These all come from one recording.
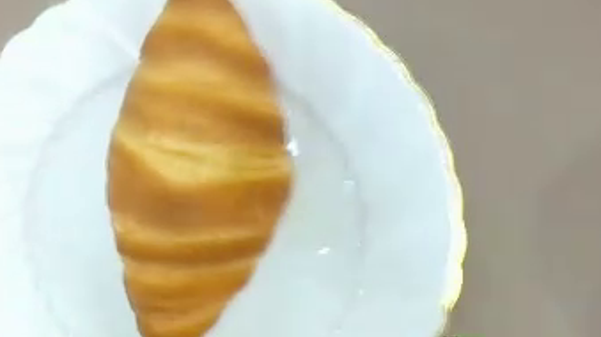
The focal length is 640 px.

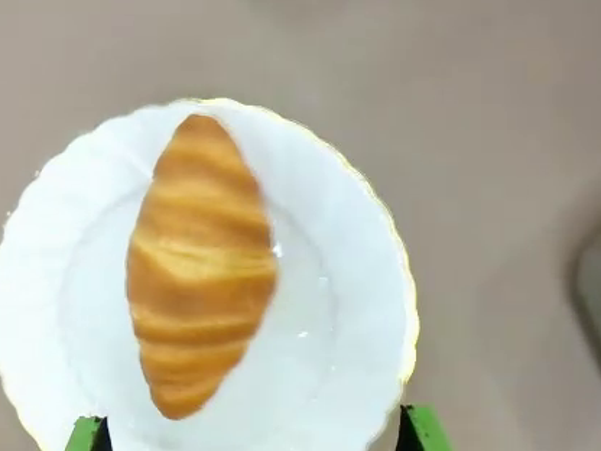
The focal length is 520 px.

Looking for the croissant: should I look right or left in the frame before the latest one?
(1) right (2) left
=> 2
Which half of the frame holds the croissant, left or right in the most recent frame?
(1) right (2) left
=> 2
